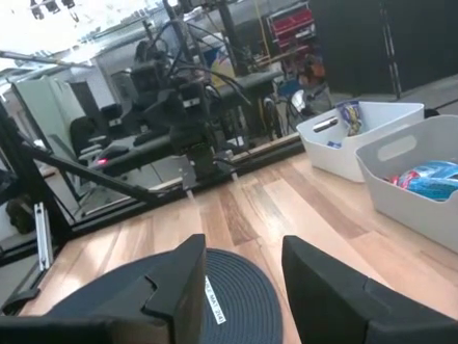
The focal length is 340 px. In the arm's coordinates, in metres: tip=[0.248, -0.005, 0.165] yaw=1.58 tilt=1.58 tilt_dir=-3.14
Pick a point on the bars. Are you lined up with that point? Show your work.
Bars: at (456, 174)
Going straight down, the gripper lands: below the image
Error right in the image ≈ 0.224 m
Error up in the image ≈ 0.248 m
Image right, in the arm's axes = (cos(yaw), sin(yaw)) = (cos(1.58), sin(1.58)) = (-0.009, 1.000)
Image up, in the arm's axes = (-sin(yaw), cos(yaw)) = (-1.000, -0.009)
Move = error right × image right + error up × image up = 0.224 × (-0.009, 1.000) + 0.248 × (-1.000, -0.009) = (-0.250, 0.222) m
Target = tip + move = (0.248, -0.005) + (-0.250, 0.222) = (-0.002, 0.217) m
Distance to move = √((-0.250)² + 0.222²) = 0.334 m
Lined up (within 0.02 m)? 0.334 ≥ 0.02, so no
